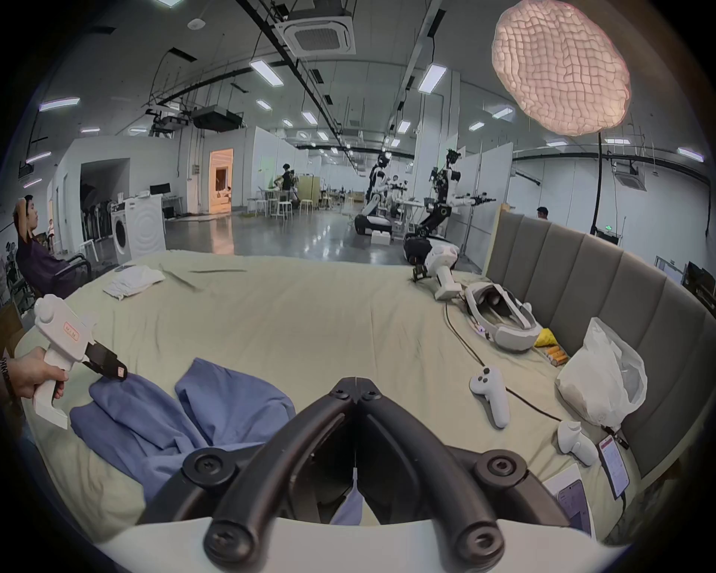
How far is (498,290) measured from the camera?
0.56 metres

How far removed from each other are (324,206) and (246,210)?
2538mm

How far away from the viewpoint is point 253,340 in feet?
1.34

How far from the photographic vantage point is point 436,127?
174.40 inches

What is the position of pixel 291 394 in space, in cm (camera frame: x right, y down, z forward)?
(-11.0, 17.6, 30.6)

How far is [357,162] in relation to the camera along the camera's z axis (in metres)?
6.03

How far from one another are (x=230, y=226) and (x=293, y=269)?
437.0 cm

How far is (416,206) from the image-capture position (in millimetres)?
3436

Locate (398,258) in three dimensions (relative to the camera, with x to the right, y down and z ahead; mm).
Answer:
(524, -369, 2740)

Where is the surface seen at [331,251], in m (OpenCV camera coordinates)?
(-0.364, -0.470, 2.820)

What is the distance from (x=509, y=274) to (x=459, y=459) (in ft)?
3.08

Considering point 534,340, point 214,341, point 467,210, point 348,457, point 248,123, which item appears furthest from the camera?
point 248,123

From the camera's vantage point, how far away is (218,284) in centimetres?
60.9

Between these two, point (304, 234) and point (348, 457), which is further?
point (304, 234)

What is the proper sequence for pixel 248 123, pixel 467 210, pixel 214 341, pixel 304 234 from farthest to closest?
pixel 248 123
pixel 304 234
pixel 467 210
pixel 214 341

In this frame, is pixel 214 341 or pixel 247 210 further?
pixel 247 210

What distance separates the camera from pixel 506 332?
1.417 feet

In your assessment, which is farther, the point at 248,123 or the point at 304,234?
the point at 248,123

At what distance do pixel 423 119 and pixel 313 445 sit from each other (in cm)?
655.9

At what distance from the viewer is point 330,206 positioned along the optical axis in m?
6.09

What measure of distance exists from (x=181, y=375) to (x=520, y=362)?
73.9 cm

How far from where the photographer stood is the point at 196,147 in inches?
182.07

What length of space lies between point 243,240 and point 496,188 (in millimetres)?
3814
